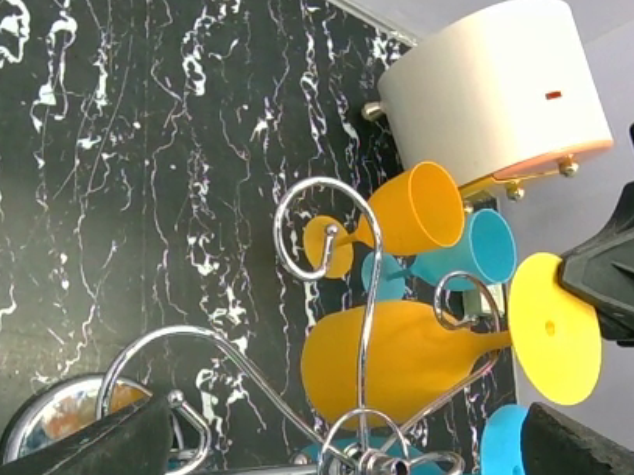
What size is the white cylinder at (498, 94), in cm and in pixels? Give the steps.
Actual size ≈ 22.9 cm
Opposite edges: (393, 130), (588, 65)
Size in the image = √((588 - 393)² + (130 - 65)²) = 206 px
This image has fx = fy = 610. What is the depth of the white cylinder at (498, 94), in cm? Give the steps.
Distance = focal length × actual size / size in the image = 610 × 22.9 / 206 = 67.8 cm
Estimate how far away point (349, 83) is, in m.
0.783
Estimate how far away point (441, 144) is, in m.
0.681
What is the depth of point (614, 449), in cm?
10.7
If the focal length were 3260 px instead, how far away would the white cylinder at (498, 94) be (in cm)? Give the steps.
Distance = focal length × actual size / size in the image = 3260 × 22.9 / 206 = 362.4 cm
